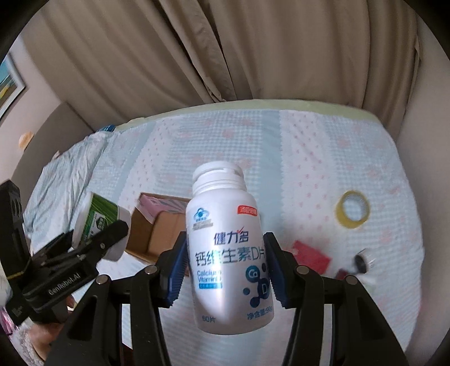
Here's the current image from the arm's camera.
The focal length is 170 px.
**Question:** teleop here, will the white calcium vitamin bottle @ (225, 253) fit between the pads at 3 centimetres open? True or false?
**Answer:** false

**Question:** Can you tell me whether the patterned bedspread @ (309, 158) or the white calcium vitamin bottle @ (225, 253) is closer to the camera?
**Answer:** the white calcium vitamin bottle

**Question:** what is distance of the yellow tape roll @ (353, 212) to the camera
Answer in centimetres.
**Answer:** roughly 33.9 centimetres

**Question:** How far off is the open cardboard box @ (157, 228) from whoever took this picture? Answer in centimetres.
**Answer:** roughly 43.7 centimetres

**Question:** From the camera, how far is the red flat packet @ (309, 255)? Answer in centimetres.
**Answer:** roughly 30.0 centimetres

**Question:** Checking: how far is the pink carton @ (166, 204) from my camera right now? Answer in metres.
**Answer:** roughly 0.411 metres

